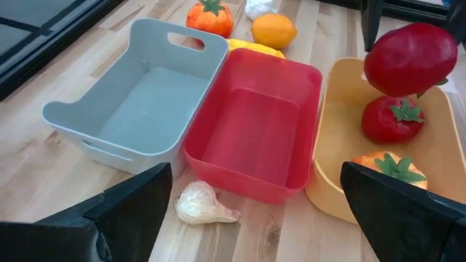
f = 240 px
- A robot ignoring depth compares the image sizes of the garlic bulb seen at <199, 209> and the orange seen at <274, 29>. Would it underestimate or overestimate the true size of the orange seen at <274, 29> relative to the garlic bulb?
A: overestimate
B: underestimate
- B
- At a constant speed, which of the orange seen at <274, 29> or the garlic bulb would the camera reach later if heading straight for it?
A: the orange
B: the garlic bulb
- A
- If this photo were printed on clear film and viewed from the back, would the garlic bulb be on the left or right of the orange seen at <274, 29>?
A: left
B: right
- B
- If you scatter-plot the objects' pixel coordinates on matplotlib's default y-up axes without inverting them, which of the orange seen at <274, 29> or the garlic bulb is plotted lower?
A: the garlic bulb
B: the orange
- B
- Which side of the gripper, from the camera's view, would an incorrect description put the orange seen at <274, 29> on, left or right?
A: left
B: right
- A
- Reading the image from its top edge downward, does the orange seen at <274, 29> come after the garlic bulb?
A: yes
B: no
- B
